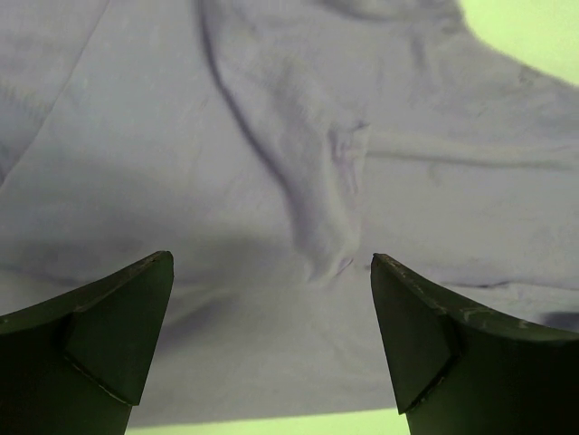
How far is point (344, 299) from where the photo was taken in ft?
0.880

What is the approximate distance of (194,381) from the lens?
0.238 m

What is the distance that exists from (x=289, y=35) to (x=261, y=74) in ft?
0.092

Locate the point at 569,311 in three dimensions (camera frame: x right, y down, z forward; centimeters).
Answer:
(32.6, 10.2, 39.9)

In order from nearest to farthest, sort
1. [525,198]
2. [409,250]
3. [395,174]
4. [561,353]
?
[561,353] < [395,174] < [409,250] < [525,198]

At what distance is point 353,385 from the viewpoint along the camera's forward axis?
0.973 ft

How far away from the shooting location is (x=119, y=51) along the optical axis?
174 millimetres

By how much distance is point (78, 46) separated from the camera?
0.168m

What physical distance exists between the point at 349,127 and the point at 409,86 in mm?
54

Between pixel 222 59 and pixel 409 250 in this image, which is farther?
pixel 409 250

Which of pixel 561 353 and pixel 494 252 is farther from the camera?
pixel 494 252

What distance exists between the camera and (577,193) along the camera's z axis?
13.68 inches

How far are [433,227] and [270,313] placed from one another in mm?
146

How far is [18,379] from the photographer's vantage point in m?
0.065

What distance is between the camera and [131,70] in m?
0.179

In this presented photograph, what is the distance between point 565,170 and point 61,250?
1.363ft

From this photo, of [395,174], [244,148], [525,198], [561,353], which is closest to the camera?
[561,353]

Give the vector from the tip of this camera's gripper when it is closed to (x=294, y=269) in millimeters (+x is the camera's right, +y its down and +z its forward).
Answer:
(14, 17, 96)

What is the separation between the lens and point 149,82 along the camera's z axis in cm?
18.3

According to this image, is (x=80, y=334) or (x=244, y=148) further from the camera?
(x=244, y=148)

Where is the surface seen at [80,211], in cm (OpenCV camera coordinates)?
(-10.7, -0.5, 18.7)

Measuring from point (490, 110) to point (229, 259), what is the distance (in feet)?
0.759

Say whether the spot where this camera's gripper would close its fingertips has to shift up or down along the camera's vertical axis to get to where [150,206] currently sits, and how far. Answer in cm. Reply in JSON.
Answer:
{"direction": "up", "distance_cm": 2.5}

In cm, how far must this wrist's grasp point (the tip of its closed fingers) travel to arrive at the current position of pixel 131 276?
5.6

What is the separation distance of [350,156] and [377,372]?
189mm

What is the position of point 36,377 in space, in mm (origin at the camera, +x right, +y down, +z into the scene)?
(-49, 31, 70)

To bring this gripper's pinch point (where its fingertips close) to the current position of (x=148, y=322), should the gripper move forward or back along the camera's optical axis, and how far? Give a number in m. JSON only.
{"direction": "back", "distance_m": 0.024}
